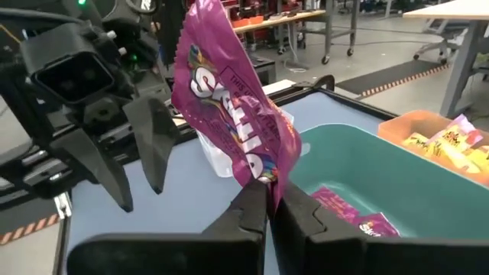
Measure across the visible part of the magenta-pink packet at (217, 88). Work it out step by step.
Physical span ~ 7.1 cm
Edges: (182, 29), (281, 196)
Span in pixels = sqrt((281 - 182)**2 + (196 - 29)**2) = 194 px
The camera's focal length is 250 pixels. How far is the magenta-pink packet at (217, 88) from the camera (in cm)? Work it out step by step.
Depth = focal length * physical span / span in pixels = 250 * 7.1 / 194 = 9.1 cm
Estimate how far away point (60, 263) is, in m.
0.39
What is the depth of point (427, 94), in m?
2.45
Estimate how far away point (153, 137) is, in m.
0.19
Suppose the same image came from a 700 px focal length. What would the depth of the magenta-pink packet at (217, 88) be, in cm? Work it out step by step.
Depth = focal length * physical span / span in pixels = 700 * 7.1 / 194 = 25.6 cm
